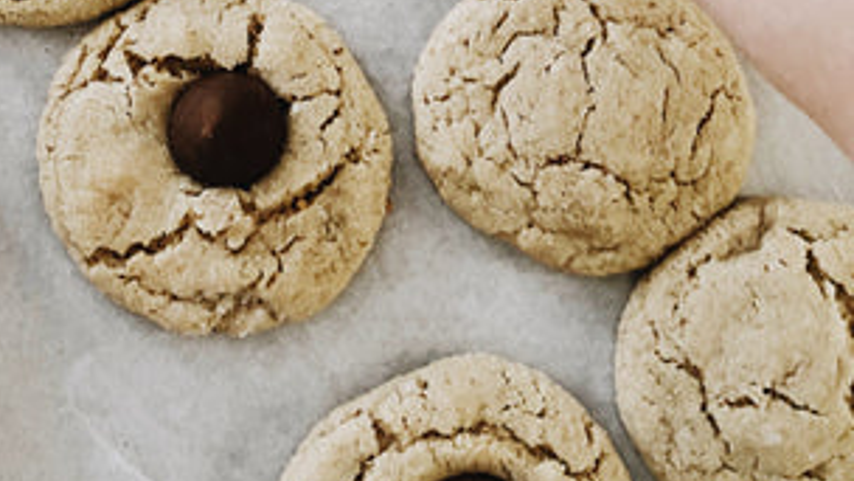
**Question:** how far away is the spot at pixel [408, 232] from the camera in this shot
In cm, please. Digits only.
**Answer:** 37

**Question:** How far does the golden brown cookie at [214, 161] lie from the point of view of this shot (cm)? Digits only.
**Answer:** 35

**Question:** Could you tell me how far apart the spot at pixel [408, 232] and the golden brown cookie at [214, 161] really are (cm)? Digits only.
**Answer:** 5

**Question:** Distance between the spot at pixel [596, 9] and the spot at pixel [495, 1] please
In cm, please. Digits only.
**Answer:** 2

